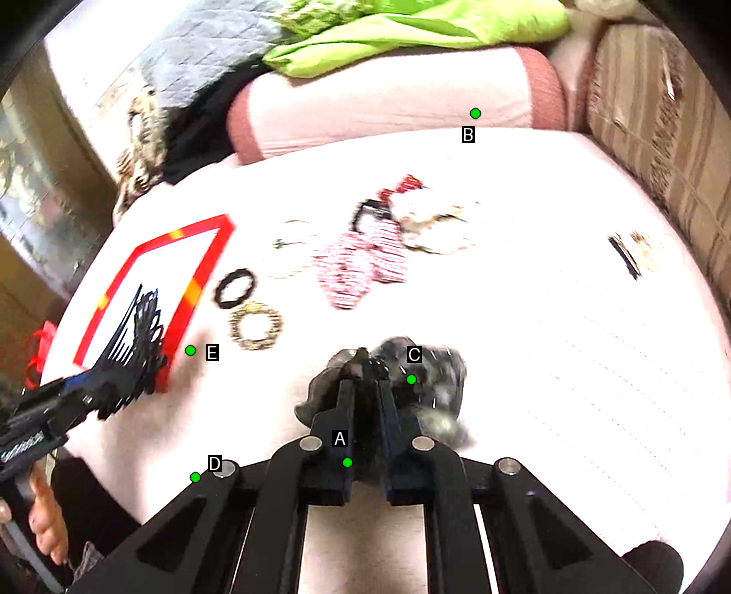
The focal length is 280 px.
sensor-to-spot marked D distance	18.0 cm
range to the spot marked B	42.7 cm
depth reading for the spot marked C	12.3 cm
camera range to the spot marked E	26.4 cm
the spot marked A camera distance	6.8 cm
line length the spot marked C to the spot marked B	57.7 cm
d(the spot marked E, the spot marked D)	13.8 cm
